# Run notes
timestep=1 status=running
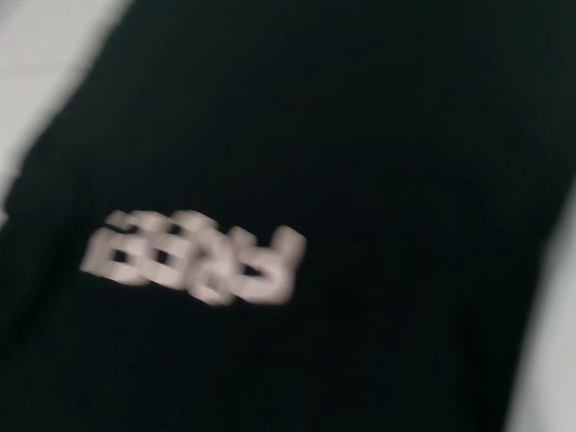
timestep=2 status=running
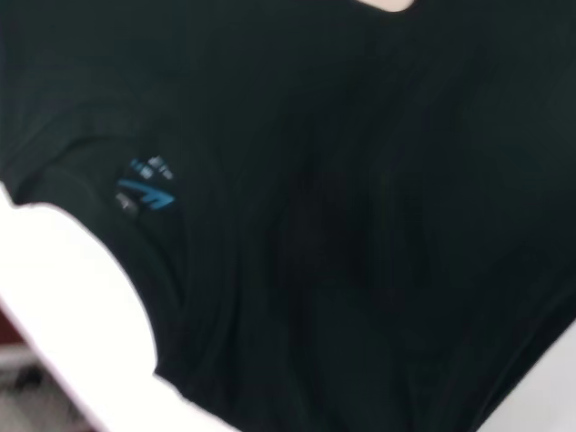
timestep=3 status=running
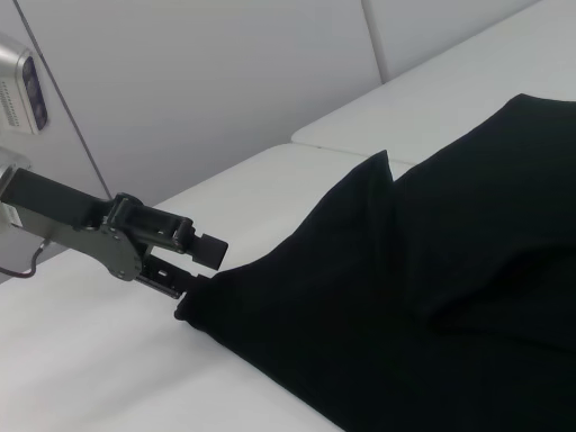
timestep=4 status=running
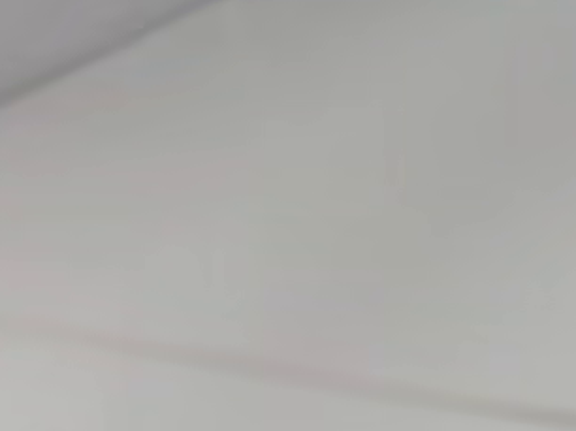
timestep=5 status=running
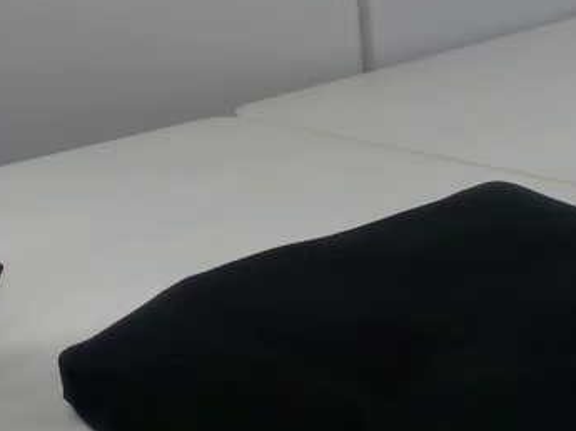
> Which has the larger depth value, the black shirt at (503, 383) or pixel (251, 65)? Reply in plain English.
Looks like pixel (251, 65).
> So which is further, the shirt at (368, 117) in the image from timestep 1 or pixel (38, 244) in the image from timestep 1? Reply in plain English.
I think pixel (38, 244) in the image from timestep 1.
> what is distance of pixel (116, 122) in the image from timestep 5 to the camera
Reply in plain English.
The depth is 94.1 cm.
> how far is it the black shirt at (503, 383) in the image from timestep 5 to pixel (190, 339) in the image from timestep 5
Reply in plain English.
About 14.2 cm, straight-line.
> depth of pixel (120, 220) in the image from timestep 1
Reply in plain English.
Roughly 46.6 cm.
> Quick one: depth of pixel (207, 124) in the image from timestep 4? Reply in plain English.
80.7 cm, roughly.
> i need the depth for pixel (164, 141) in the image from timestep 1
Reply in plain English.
About 49.1 cm.
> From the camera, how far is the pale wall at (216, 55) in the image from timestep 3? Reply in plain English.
The pale wall at (216, 55) in the image from timestep 3 sits about 86.6 cm away.
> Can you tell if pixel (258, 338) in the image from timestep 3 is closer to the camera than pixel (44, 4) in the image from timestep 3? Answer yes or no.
Yes.
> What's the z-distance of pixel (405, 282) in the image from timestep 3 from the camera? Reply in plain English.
46.5 cm.
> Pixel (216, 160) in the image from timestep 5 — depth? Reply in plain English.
Approximately 76.2 cm.
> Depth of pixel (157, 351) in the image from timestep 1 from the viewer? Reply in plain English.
Close to 38.4 cm.
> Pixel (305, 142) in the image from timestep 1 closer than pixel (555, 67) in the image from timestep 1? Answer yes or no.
No.
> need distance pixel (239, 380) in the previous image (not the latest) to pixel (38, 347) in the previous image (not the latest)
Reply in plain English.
Straight line: 11.8 cm.
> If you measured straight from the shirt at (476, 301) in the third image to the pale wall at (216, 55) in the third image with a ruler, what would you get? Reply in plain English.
Roughly 55.3 cm.
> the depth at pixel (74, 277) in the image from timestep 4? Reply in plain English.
Roughly 59.6 cm from the viewpoint.
